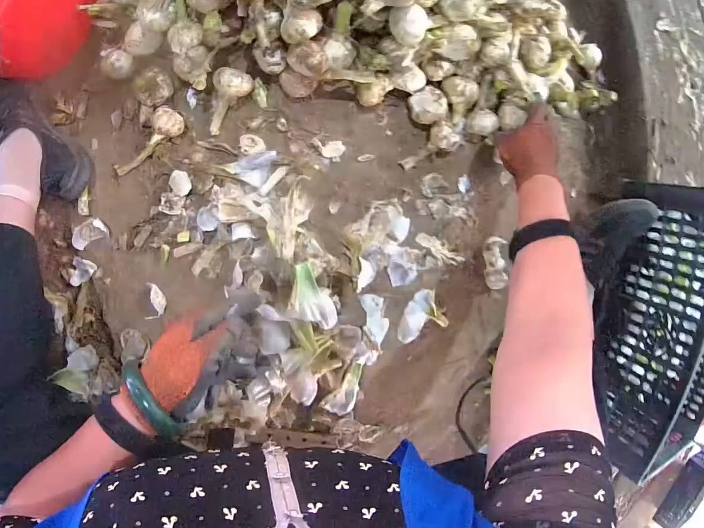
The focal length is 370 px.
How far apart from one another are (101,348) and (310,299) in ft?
1.101

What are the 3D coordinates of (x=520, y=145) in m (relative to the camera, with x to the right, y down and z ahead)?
(0.207, -0.136, 0.393)

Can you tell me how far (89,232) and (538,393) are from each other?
55.2cm

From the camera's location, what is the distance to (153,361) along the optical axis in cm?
24.6

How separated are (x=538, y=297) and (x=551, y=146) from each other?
0.218m

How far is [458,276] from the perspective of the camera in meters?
0.556

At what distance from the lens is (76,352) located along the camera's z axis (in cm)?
43.2

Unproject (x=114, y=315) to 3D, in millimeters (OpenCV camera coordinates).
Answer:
(-341, 83, 455)

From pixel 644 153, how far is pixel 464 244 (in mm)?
412

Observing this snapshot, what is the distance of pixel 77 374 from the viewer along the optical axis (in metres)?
0.441

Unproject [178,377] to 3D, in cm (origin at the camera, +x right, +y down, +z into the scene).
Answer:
(-12.6, 8.8, 24.5)

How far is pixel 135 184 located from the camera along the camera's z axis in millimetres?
424

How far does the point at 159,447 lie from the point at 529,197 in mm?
439

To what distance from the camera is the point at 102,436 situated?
0.215 meters

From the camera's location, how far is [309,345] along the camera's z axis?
0.483m

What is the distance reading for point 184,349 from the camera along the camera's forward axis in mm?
257

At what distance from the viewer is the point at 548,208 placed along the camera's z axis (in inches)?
14.04
